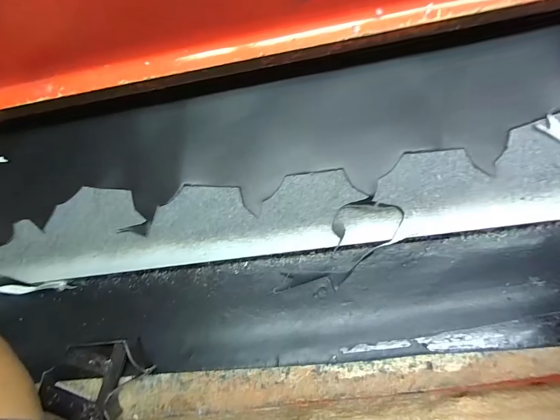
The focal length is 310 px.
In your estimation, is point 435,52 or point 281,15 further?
point 435,52

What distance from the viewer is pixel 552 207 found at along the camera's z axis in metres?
0.396

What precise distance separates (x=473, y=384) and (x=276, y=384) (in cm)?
23.5

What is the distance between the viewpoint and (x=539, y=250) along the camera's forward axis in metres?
0.419

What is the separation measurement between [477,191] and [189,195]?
1.217ft

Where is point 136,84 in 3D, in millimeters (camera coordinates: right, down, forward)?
(-185, -161, 383)

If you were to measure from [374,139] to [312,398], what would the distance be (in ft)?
1.115

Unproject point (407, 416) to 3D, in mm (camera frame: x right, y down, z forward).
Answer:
(142, 233, 358)

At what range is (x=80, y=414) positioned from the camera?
0.369m

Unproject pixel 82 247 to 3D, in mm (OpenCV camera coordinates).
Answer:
(-275, 52, 408)

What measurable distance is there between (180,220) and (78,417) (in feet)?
0.910

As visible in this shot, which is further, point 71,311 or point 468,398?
point 71,311

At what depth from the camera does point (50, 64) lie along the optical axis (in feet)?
1.171

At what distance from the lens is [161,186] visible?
16.51 inches

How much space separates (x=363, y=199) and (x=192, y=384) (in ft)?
1.082

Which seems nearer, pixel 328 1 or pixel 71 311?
pixel 328 1

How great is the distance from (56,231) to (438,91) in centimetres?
55.8

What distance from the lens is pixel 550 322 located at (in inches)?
15.48

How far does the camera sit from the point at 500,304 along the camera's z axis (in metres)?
0.404

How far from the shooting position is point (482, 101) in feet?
1.364

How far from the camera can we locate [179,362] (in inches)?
15.81
